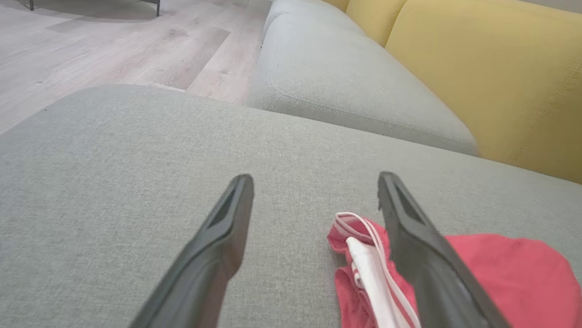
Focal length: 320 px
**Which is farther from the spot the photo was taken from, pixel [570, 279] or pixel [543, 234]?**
Pixel [543, 234] is farther.

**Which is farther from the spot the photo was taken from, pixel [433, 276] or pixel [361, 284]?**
Pixel [361, 284] is farther.

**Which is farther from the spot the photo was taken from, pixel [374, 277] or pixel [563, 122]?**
Pixel [563, 122] is farther.

